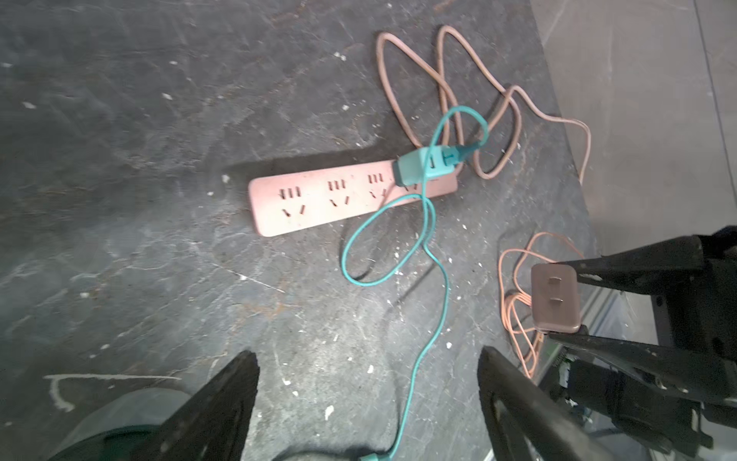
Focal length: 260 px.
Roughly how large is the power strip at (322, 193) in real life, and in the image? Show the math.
Real size ≈ 13.4 cm
Edges: (252, 210), (393, 178)
Size in the image = √((393 - 252)² + (210 - 178)²) = 145 px
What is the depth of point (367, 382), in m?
0.260
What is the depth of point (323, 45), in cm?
26.6
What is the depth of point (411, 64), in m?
0.325
